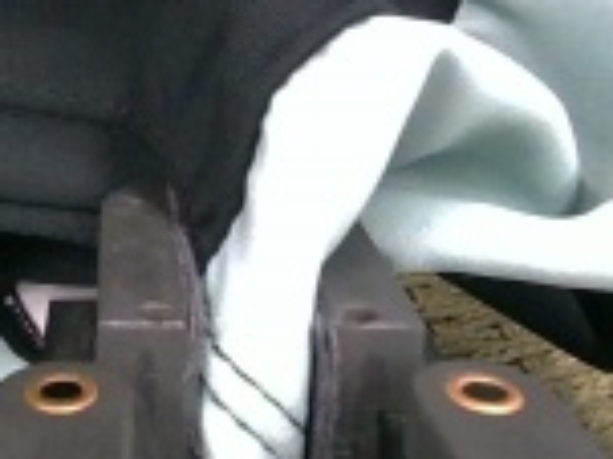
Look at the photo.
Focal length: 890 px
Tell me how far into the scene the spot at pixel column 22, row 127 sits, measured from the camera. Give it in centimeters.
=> about 11.2 cm
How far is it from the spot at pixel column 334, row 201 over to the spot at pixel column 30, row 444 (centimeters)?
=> about 3.8 cm
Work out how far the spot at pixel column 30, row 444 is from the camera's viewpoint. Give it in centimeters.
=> about 6.3 cm
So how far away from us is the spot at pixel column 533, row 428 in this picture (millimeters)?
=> about 71 mm
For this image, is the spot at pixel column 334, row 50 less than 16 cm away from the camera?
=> yes
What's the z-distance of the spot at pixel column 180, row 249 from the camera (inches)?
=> about 3.6 in
